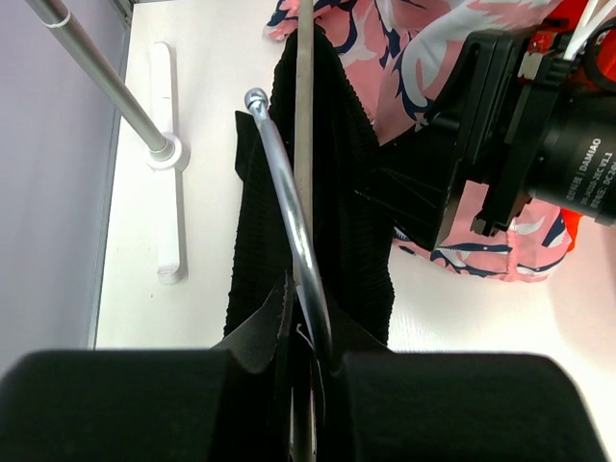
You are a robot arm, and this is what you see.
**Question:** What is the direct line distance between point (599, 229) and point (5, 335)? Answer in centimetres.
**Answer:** Roughly 71.4 cm in a straight line.

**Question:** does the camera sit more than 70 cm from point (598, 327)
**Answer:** no

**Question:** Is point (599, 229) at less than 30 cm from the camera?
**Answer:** no

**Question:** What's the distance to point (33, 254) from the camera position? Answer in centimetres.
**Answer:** The depth is 43.5 cm.

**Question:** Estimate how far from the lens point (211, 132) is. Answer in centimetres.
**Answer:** 55.3 cm.

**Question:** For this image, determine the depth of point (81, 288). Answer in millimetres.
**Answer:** Estimated at 506 mm.

